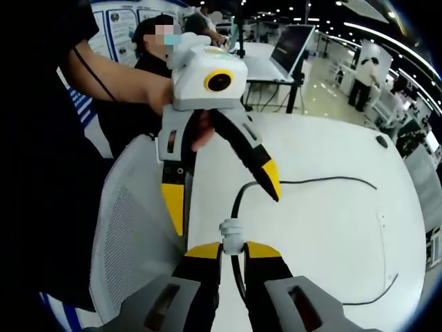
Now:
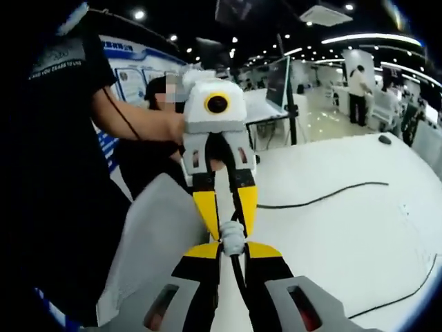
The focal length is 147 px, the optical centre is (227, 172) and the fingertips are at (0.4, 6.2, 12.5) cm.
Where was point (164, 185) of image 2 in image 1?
[144, 150]
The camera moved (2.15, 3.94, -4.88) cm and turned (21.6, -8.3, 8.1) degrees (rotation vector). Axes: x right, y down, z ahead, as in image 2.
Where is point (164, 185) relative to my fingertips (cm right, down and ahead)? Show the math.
Same point in image 1: (144, 150)
Lens distortion: too large to triangulate
Depth by eye ≈ 32.7 cm
Right of the camera ≈ -15.0 cm
Down from the camera ≈ 3.3 cm
From the fingertips = (right, down, depth) - fingertips = (-15.0, 3.3, 32.7) - (0.4, 6.2, 12.5) = (-15.4, -2.9, 20.2) cm
Between the fingers? no
